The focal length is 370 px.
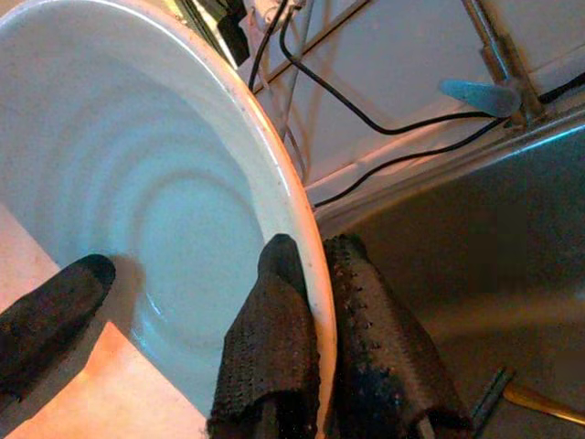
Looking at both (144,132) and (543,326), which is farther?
(543,326)

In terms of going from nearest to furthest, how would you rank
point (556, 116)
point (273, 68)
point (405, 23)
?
point (556, 116) → point (405, 23) → point (273, 68)

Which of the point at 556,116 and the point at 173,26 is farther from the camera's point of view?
the point at 556,116

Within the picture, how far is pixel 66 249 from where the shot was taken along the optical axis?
5.87 inches

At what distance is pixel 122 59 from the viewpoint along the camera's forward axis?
0.101m

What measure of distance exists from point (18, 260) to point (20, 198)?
0.084 feet

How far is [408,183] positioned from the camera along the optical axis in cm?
41.7

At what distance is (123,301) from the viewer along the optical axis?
0.149 metres

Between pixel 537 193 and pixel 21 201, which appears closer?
pixel 21 201

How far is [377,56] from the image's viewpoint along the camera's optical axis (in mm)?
429

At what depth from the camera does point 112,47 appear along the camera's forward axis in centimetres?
9.6

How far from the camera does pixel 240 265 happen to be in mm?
121

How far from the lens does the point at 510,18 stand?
0.364 meters

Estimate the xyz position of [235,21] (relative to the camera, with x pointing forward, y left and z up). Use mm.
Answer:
(555, 88, 293)

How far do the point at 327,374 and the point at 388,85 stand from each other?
0.432 metres

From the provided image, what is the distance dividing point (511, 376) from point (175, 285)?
1.121ft

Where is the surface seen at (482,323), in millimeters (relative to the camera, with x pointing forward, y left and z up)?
(395, -208, -121)

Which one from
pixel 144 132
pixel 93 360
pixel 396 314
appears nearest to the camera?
pixel 396 314

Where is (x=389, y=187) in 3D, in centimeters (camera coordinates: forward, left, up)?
(43.9, -11.8, 3.0)

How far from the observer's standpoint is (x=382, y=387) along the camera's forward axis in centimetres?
5.6

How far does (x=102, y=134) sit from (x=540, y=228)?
0.377 metres

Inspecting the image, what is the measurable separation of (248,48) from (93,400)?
1.751ft

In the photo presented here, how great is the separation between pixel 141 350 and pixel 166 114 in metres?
0.094
